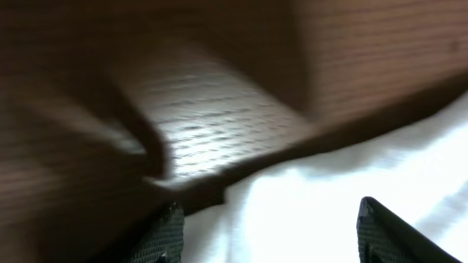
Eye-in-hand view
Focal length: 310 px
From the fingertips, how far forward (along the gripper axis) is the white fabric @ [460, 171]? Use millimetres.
40 mm
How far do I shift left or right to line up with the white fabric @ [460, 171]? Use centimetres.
right 9.1 cm
